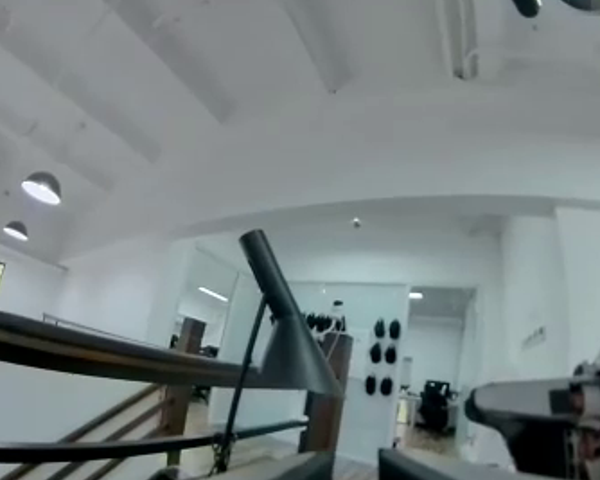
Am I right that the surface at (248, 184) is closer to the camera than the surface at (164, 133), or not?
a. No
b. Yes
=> b.
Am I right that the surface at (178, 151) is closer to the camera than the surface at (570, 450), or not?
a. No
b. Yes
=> a.
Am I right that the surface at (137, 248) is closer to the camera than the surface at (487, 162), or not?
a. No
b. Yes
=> a.
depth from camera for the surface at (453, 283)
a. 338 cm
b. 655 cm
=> a.
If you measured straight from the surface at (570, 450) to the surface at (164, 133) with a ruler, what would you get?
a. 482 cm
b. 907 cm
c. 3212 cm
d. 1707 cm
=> a.
